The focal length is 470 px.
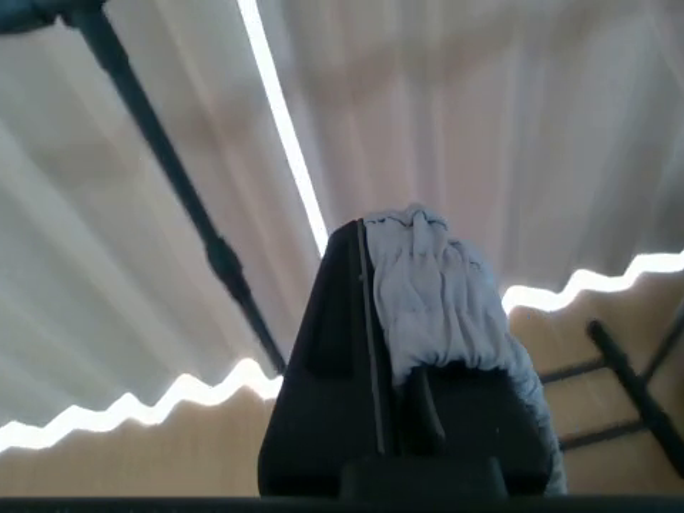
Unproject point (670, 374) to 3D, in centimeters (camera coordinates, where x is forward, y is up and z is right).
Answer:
(107.9, -27.5, 76.7)

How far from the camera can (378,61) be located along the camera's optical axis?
2.156 feet

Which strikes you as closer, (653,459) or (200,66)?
(200,66)

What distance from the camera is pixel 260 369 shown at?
126.9 centimetres

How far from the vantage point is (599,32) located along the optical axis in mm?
679

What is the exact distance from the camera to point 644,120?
0.826 m

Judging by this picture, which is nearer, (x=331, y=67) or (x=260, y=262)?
(x=331, y=67)

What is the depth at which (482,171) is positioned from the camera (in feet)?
2.774

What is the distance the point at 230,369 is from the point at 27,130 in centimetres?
78.4

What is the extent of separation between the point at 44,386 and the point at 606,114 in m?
1.364

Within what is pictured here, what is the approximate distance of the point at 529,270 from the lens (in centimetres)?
110.2

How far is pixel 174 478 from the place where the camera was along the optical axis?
117.3 cm

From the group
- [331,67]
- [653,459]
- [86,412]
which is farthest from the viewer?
[86,412]

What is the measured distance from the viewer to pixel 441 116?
0.742 meters

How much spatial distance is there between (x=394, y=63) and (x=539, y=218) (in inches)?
19.60

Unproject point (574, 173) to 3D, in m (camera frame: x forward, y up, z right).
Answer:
(0.890, 0.161, 0.446)

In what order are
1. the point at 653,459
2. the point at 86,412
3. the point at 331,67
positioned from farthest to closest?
the point at 86,412 > the point at 653,459 > the point at 331,67

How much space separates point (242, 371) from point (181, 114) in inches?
30.71

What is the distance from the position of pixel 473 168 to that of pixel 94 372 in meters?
1.003

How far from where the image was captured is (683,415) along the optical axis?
1.018 m

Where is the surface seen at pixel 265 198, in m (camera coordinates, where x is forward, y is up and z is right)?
(0.844, 0.106, -0.139)

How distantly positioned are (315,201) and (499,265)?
19.45 inches

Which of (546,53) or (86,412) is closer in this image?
(546,53)
